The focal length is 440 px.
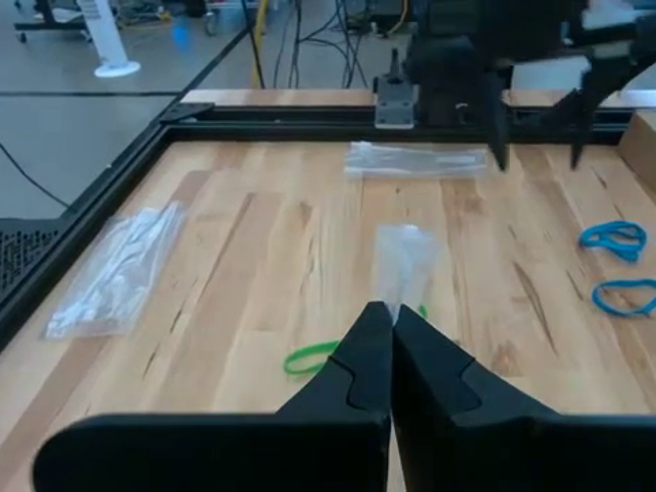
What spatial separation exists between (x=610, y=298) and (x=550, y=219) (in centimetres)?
11.1

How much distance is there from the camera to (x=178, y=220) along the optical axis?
0.48 metres

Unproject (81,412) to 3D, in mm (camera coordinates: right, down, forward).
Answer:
(-172, 116, 314)

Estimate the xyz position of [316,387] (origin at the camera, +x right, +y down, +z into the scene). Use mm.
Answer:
(-2, 21, 64)

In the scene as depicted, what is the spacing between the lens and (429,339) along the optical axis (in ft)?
0.27

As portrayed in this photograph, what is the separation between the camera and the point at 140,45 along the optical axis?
12.135ft

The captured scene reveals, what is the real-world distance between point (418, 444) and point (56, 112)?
3.24 meters

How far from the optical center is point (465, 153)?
0.54m

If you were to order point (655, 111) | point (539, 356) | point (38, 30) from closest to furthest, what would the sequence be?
point (539, 356)
point (655, 111)
point (38, 30)

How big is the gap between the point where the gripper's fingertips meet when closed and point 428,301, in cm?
27.1

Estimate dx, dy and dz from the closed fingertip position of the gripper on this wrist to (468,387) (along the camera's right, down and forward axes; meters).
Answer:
(0.005, 0.001, -0.045)

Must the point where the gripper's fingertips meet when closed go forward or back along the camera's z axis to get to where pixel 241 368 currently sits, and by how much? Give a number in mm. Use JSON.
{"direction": "forward", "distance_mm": 223}

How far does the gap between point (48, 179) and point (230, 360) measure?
2.20m

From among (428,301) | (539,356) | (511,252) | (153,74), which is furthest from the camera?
(153,74)

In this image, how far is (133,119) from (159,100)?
0.914ft

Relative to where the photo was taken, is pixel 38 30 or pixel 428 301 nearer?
pixel 428 301

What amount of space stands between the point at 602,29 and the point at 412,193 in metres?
0.24

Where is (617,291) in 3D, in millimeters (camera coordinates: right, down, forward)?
(246, 39, 362)

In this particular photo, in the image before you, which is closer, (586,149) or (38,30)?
(586,149)

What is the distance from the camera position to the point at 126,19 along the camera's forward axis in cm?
397.4

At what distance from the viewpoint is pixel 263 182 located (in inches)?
20.87

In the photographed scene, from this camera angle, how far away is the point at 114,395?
321mm

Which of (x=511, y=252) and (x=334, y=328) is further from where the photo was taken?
(x=511, y=252)

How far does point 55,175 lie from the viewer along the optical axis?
2147 millimetres

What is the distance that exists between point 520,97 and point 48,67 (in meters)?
3.81

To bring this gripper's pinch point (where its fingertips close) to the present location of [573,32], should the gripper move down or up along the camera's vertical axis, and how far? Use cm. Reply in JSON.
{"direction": "up", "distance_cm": 16.3}

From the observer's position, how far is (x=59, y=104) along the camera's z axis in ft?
9.28
